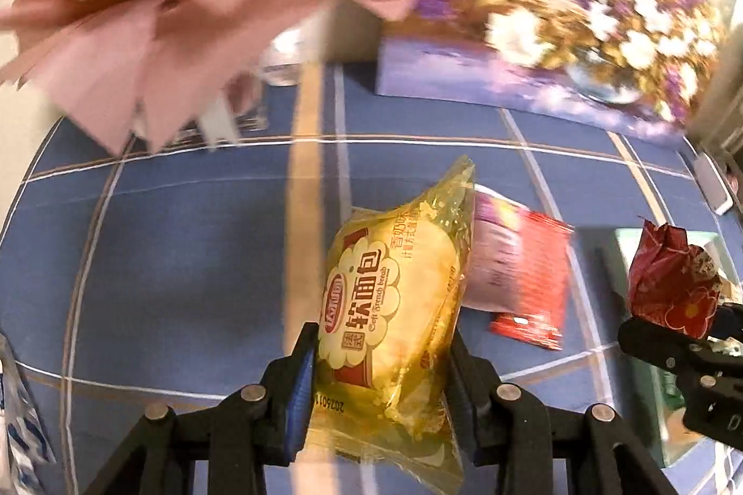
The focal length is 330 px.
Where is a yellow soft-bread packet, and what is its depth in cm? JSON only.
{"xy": [394, 308], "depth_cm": 9.1}
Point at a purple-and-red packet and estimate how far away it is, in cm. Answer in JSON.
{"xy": [517, 271], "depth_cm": 21.0}
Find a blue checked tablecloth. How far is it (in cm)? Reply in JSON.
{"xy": [175, 255], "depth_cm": 22.1}
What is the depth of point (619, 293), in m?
0.239
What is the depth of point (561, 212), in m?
0.286
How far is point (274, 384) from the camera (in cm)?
8.1
